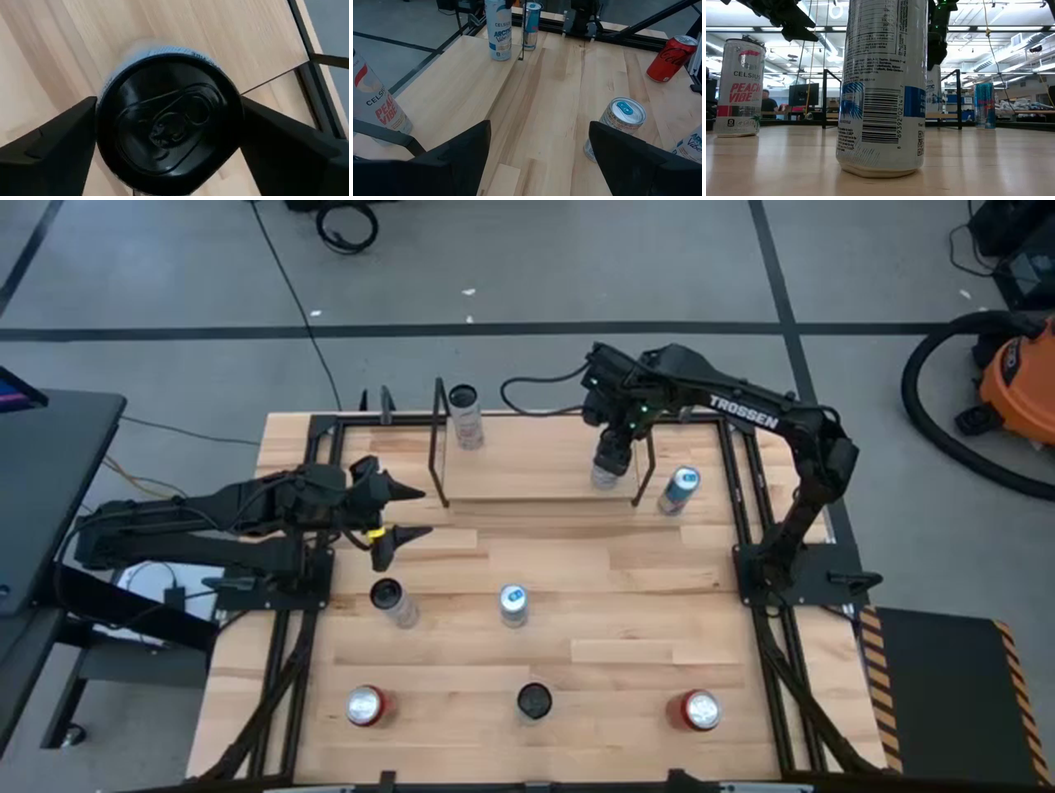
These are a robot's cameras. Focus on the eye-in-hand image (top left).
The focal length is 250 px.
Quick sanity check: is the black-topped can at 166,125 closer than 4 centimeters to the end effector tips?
yes
